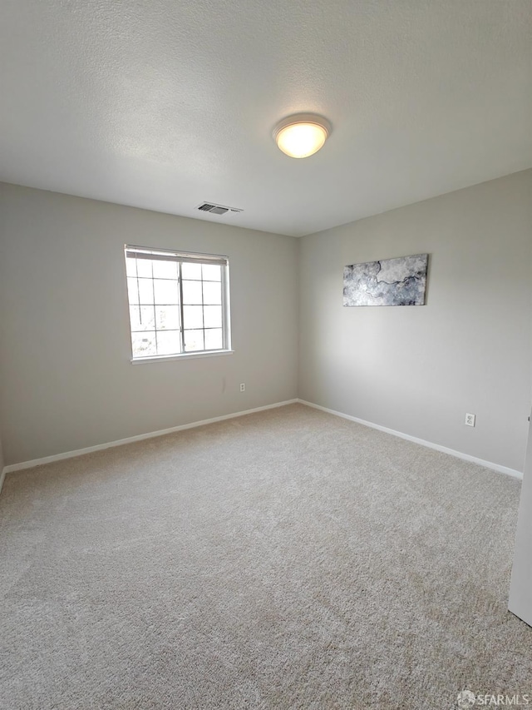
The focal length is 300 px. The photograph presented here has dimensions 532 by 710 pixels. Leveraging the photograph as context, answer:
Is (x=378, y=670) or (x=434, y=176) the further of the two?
(x=434, y=176)

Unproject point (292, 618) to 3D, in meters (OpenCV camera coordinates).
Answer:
(0.12, 1.22, 1.37)

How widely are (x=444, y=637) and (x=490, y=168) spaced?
3.00 m

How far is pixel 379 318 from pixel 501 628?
106 inches

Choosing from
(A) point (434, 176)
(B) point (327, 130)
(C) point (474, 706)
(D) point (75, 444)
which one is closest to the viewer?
(C) point (474, 706)

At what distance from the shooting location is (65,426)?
290 centimetres

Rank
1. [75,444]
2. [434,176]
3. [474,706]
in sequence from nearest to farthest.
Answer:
[474,706] → [434,176] → [75,444]

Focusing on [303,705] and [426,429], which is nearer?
[303,705]

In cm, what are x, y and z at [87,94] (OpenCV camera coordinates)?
(-90, -131, 149)

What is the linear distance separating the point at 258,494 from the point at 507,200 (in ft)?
10.2

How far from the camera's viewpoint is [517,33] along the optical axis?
1179 mm

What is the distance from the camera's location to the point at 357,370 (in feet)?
12.3

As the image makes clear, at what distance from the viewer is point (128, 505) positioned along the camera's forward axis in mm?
2191

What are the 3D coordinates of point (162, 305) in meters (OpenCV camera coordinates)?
(-1.21, -0.57, 3.45)

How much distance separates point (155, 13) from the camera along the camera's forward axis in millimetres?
1095

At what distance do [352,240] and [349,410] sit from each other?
2.16 meters

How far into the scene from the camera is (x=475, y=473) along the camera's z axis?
2572 millimetres

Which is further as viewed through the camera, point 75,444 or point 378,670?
point 75,444

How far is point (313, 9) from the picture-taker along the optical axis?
1090 millimetres

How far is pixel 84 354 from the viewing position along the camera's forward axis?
2.94 m

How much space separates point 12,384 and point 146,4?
2850mm

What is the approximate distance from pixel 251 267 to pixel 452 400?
2.80m

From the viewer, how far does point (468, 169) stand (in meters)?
2.29
